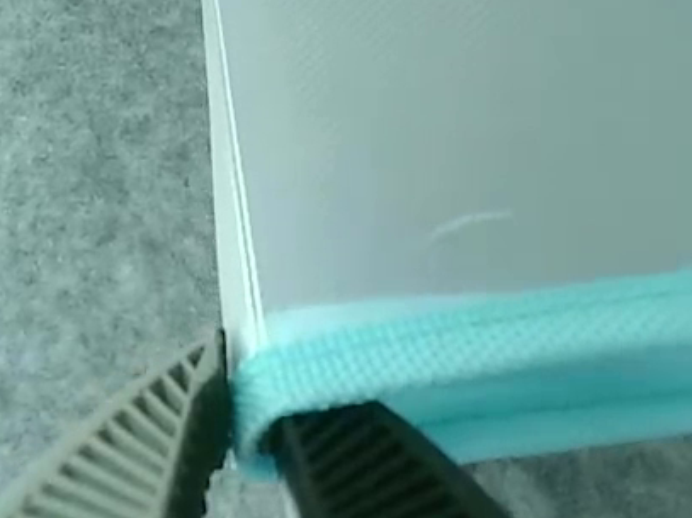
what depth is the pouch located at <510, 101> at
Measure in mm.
Approximately 167mm
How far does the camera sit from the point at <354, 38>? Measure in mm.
Approximately 174mm
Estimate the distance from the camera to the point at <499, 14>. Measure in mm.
Approximately 177mm
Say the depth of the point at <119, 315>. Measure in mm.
Approximately 194mm
